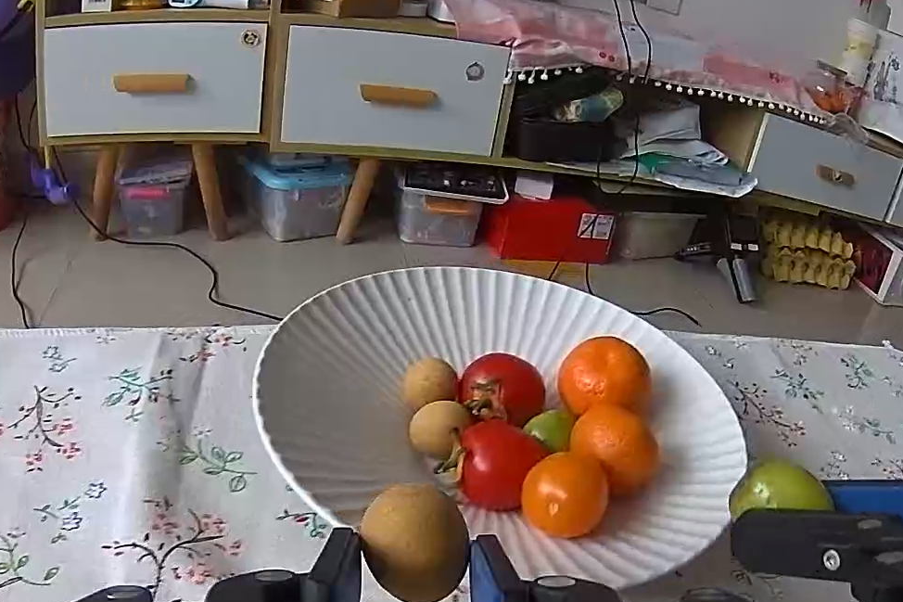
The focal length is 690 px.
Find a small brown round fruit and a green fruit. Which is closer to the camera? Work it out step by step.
Small brown round fruit: at (414, 544), depth ≈ 14.3 cm
Green fruit: at (779, 487), depth ≈ 17.3 cm
Depths: 14.3 < 17.3
Answer: small brown round fruit
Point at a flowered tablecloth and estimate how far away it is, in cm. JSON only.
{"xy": [16, 460], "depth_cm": 26.5}
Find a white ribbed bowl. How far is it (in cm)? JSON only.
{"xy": [331, 346], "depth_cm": 30.9}
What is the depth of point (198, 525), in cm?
25.5
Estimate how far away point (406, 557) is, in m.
0.143
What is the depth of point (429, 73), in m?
1.013
